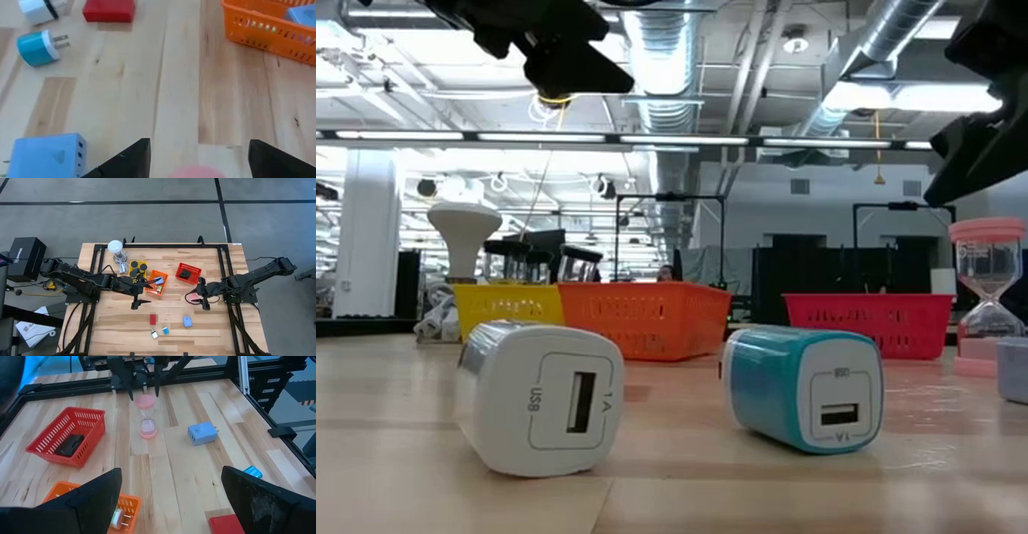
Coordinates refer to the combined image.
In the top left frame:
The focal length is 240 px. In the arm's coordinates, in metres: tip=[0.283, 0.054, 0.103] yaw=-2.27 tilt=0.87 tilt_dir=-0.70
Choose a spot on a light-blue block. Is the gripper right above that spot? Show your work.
Light-blue block: pixel (311, 16)
Where the gripper would land: (197, 162)
Gap right in the image ≈ 0.145 m
Gap up in the image ≈ 0.191 m
Image right, in the arm's axes = (cos(yaw), sin(yaw)) = (cos(-2.27), sin(-2.27)) = (-0.644, -0.765)
Image up, in the arm's axes = (-sin(yaw), cos(yaw)) = (0.765, -0.644)
Move = gap right · image right + gap up · image up = 0.145 · (-0.644, -0.765) + 0.191 · (0.765, -0.644) = (0.053, -0.234) m
New position = tip + move = (0.283, 0.054) + (0.053, -0.234) = (0.336, -0.180) m
Length of the move = √(0.053² + (-0.234)²) = 0.240 m
Lined up (within 0.02 m)? 0.240 ≥ 0.02, so no
